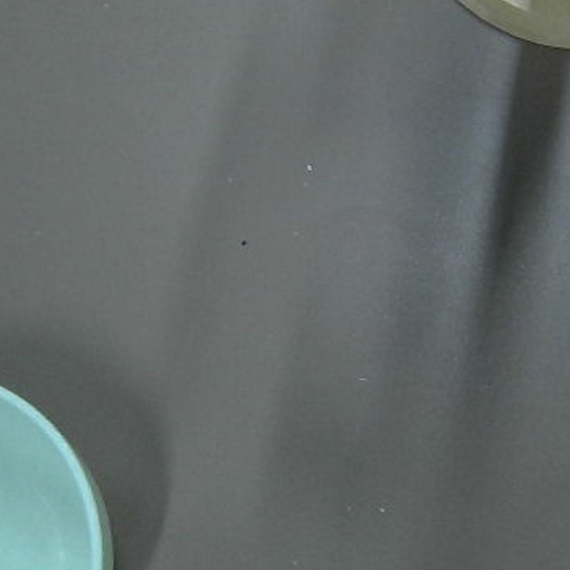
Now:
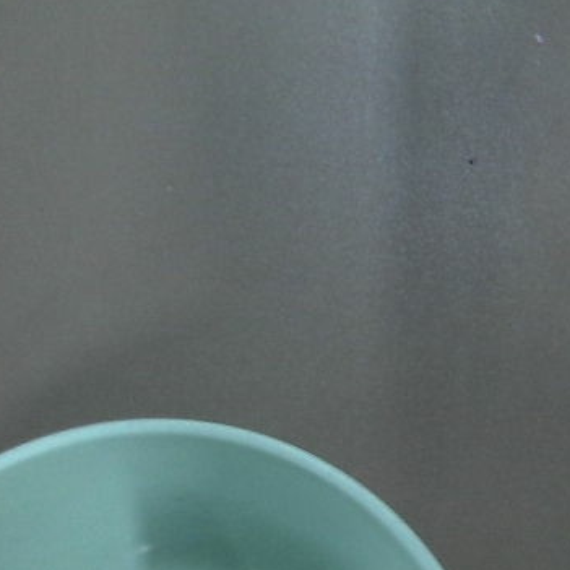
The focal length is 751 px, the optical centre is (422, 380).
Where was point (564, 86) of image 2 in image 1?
[315, 202]
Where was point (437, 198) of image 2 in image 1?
[211, 265]
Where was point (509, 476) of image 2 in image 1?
[214, 458]
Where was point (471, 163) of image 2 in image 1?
[240, 244]
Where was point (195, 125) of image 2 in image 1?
[62, 194]
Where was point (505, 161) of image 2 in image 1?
[263, 247]
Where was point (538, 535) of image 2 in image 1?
[225, 500]
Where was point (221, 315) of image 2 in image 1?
[49, 321]
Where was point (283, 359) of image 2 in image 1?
[82, 356]
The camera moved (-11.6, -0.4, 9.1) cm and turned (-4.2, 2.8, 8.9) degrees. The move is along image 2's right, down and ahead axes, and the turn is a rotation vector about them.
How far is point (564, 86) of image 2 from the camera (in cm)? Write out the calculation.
Match in image 1: (315, 202)
Lens distortion: small
Corrected for the turn = (315, 202) rotated by (4.2, -2.8, -8.9) degrees = (243, 163)
Parallax in x = 243 − 564 = -321 px
Pixels from centre = 243 − 422 = -179 px
Depth = (focal length × move right − pixels from centre × move ahead) / parallax = (751 × (-11.6) − (-179) × 9.1) / (-321) = (-8711.6 − (-1628.9)) / (-321) = -7082.7 / (-321) = 22.1 cm
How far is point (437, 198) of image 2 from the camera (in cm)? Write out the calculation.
Match in image 1: (211, 265)
Lens distortion: small
Corrected for the turn = (211, 265) rotated by (4.2, -2.8, -8.9) degrees = (148, 244)
Parallax in x = 148 − 437 = -289 px
Pixels from centre = 148 − 422 = -274 px
Depth = (focal length × move right − pixels from centre × move ahead) / parallax = (751 × (-11.6) − (-274) × 9.1) / (-289) = (-8711.6 − (-2493.4)) / (-289) = -6218.2 / (-289) = 21.5 cm
